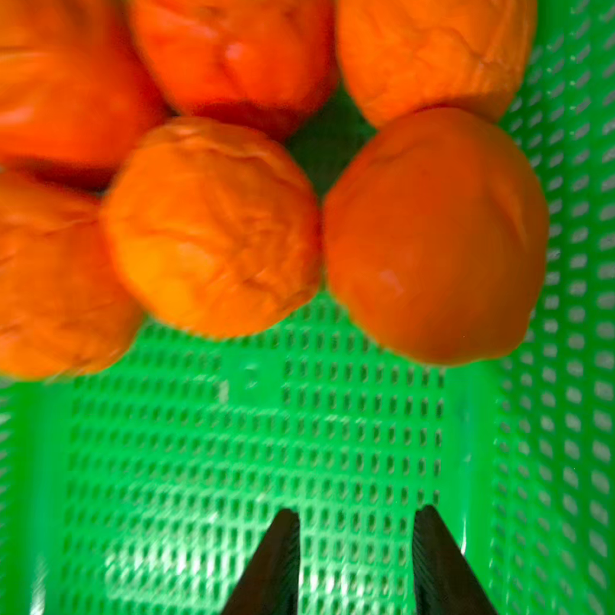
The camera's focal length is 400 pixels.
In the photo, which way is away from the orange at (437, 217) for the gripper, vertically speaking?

Down

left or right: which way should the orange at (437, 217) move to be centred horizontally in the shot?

Left

